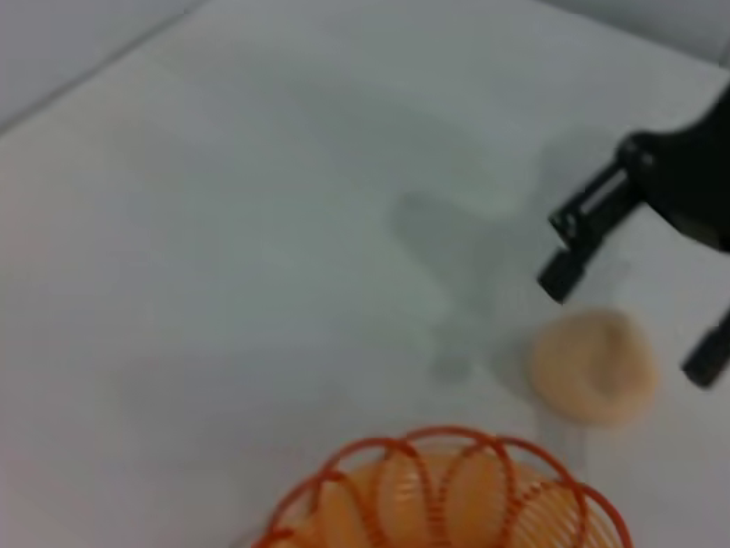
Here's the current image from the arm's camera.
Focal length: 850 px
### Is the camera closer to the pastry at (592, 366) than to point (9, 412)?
No.

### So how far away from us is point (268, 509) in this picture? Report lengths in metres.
The depth is 0.340 m.

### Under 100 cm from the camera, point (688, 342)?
Yes.

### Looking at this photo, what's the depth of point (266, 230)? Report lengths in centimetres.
46.5 cm from the camera.

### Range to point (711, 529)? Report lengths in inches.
The camera is 15.3 in from point (711, 529).

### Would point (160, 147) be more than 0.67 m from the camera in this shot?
No.

